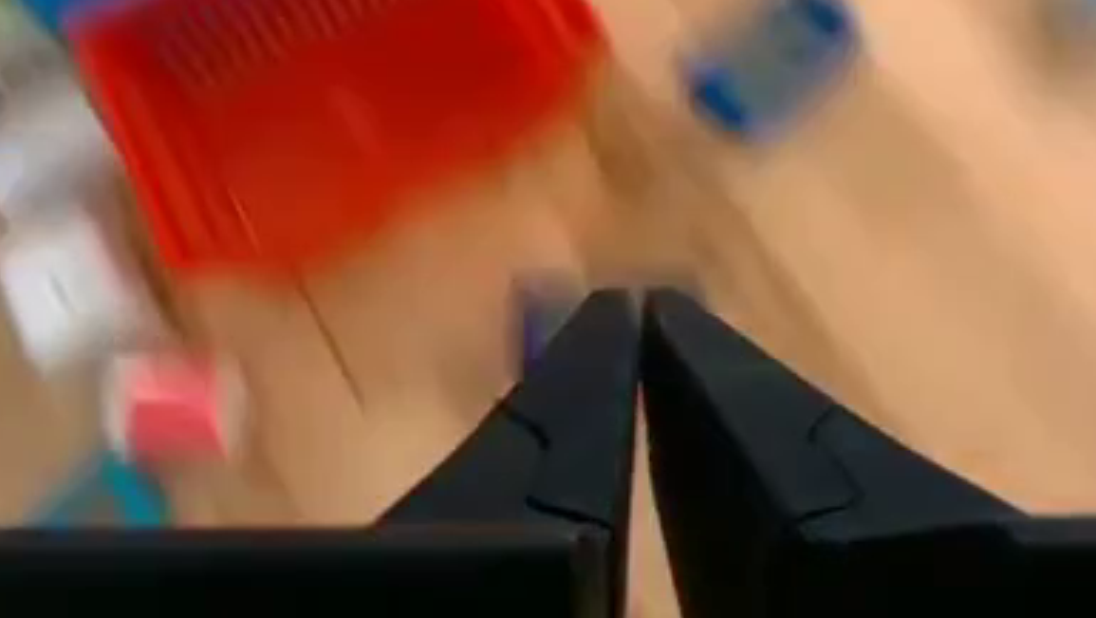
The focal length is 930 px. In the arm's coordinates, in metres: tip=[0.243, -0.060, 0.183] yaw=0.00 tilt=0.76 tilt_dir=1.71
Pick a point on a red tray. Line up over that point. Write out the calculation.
Red tray: at (328, 61)
Going straight down, the gripper lands at: (676, 476)
Gap right in the picture ≈ -0.126 m
Gap up in the picture ≈ 0.151 m
Picture right, in the arm's axes = (cos(yaw), sin(yaw)) = (cos(0.00), sin(0.00)) = (1.000, 0.000)
Picture up, in the arm's axes = (-sin(yaw), cos(yaw)) = (0.000, 1.000)
Move = gap right × picture right + gap up × picture up = -0.126 × (1.000, 0.000) + 0.151 × (0.000, 1.000) = (-0.126, 0.151) m
New position = tip + move = (0.243, -0.060) + (-0.126, 0.151) = (0.117, 0.091) m
Length of the move = √((-0.126)² + 0.151²) = 0.197 m
Lined up before moving (within 0.02 m)? 0.197 ≥ 0.02, so no
